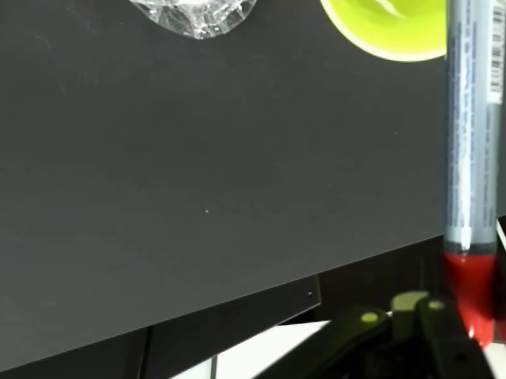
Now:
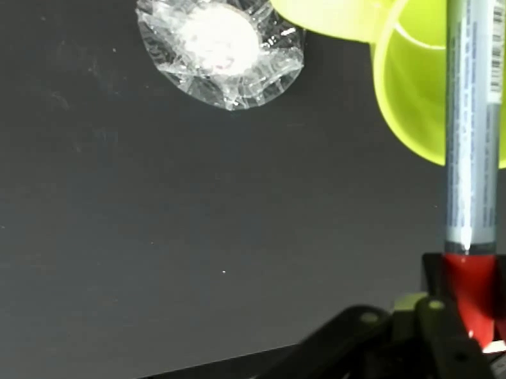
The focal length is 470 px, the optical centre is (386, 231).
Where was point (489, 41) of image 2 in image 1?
moved
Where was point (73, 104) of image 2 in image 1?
[55, 43]
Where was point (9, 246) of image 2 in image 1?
[3, 192]
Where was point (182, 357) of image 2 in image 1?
[175, 303]
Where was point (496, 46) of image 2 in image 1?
moved
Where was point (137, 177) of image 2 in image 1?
[118, 115]
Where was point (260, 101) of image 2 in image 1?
[225, 28]
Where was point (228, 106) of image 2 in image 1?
[196, 35]
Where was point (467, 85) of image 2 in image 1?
moved
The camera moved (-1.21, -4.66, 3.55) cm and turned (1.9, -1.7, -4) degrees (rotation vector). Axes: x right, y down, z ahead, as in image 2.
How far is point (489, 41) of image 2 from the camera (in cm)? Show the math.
In image 1: it moved, so can't triangulate
Depth by eye ≈ 14.2 cm
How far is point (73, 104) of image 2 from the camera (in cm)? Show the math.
In image 1: (55, 43)
Lens distortion: small
Without the rotation = (55, 43) rotated by (-1.9, 1.7, 4) degrees = (92, 43)
Disparity in y = 43 - 104 = -61 px
Pixels from centre = 43 - 231 = -188 px
Depth = (focal length * move down - pixels from centre * move ahead) / disparity = (470 * (-4.66) - (-188) * 3.55) / (-61) = (-2190.2 - (-667.4)) / (-61) = -1522.8 / (-61) = 25.0 cm
